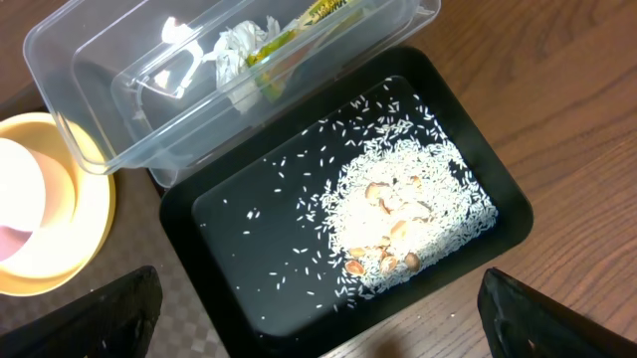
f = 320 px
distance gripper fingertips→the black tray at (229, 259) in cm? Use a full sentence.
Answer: Right now, the black tray is 23.8 cm from the gripper tips.
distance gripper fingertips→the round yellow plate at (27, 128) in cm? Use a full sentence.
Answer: Right now, the round yellow plate is 41.7 cm from the gripper tips.
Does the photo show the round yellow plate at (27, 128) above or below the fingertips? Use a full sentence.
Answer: The round yellow plate at (27, 128) appears above the fingertips in the photo.
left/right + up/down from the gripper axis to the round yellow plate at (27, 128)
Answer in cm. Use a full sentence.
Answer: In the gripper's frame, pointing the fingers straight at the round yellow plate at (27, 128) calls for a shift of 31.8 cm left and 2.6 cm down.
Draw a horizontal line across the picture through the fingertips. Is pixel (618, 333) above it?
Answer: No.
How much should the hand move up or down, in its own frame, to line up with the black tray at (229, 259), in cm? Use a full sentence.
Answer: The TCP, moving up or down in the end effector's frame to center on the black tray at (229, 259), needs to go 13.1 cm down.
